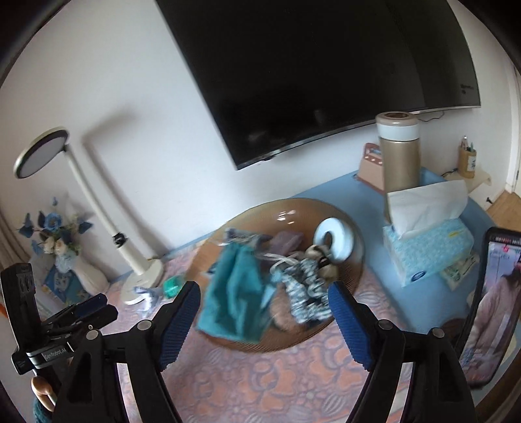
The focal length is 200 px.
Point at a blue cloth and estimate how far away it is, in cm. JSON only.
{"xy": [234, 313], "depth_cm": 21.7}
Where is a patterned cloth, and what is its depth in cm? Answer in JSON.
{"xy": [308, 382], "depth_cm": 18.7}
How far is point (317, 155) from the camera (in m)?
0.46
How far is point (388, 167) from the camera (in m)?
0.27
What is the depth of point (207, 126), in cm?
38.8
